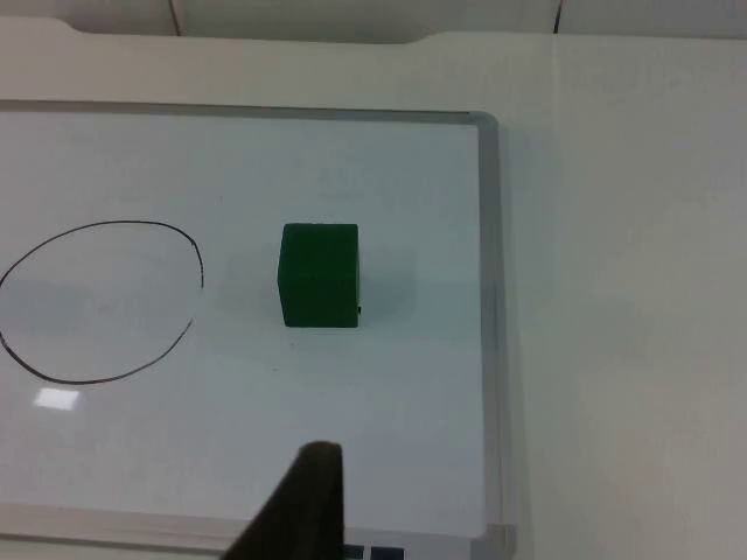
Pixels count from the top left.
Question: If the green cube @ x=318, y=268 and the circle traded places, would the circle end up to the right or left of the green cube @ x=318, y=268?
Answer: Right

Question: Suppose a hand passes sideways just in front of the lens, blocking the green cube @ x=318, y=268 later than the circle. From which side, left or right, did it enter?
Answer: Left

